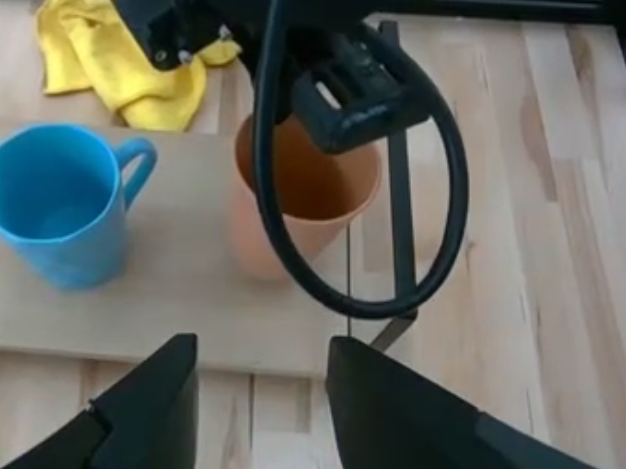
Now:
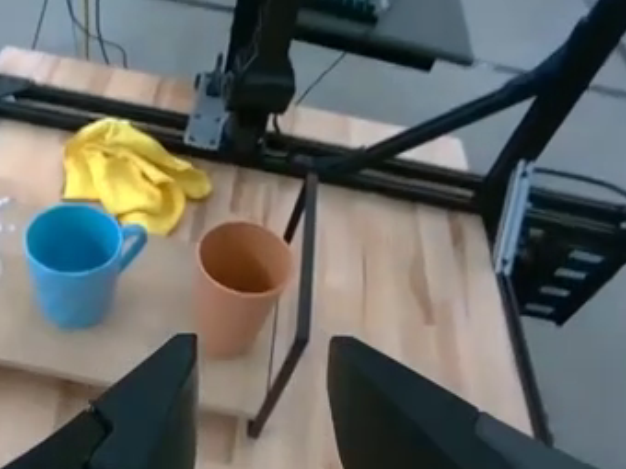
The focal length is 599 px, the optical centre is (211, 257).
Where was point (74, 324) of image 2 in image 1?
[80, 285]
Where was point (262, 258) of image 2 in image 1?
[325, 166]
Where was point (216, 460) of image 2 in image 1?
[289, 429]
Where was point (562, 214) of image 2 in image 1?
out of view
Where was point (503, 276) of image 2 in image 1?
out of view
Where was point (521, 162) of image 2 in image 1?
out of view
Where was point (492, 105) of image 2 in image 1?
out of view
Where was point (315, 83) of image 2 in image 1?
out of view
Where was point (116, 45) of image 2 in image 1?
out of view
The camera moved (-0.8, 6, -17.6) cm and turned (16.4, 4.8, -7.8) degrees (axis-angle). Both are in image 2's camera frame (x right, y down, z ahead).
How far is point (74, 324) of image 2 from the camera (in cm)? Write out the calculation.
In image 1: (80, 285)
Lens distortion: small
Without the rotation = (80, 285) rotated by (-16.4, -4.8, 7.8) degrees = (3, 443)
Parallax in y = 443 − 324 = 119 px
Pixels from centre = 443 − 257 = 186 px
Depth = (focal length × move down − pixels from centre × move ahead) ÷ parallax = (599 × 6 − 186 × (-17.6)) ÷ 119 = (3594 − (-3273.6)) ÷ 119 = 6867.6 ÷ 119 = 57.7 cm
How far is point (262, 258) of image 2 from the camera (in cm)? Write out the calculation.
In image 1: (325, 166)
Lens distortion: small
Without the rotation = (325, 166) rotated by (-16.4, -4.8, 7.8) degrees = (273, 351)
Parallax in y = 351 − 258 = 93 px
Pixels from centre = 351 − 257 = 94 px
Depth = (focal length × move down − pixels from centre × move ahead) ÷ parallax = (599 × 6 − 94 × (-17.6)) ÷ 93 = (3594 − (-1654.4)) ÷ 93 = 5248.4 ÷ 93 = 56.4 cm
